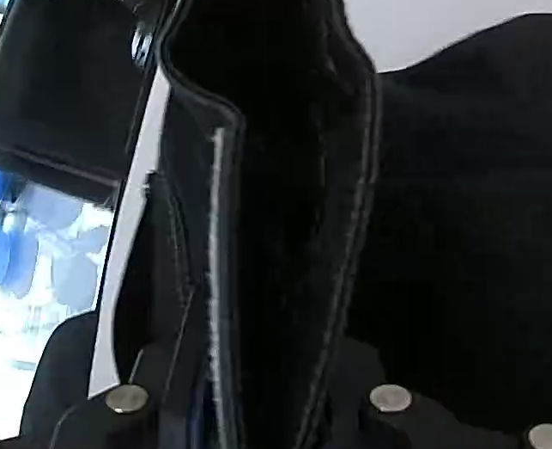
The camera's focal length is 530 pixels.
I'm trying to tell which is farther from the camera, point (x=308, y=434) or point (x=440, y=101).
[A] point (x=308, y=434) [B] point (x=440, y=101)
[B] point (x=440, y=101)
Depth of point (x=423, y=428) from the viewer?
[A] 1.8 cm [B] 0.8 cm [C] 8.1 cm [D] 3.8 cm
[C] 8.1 cm
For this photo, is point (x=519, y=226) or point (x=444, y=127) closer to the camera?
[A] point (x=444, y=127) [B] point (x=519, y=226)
[B] point (x=519, y=226)
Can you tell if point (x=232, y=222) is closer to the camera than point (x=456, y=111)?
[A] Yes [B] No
[A] Yes
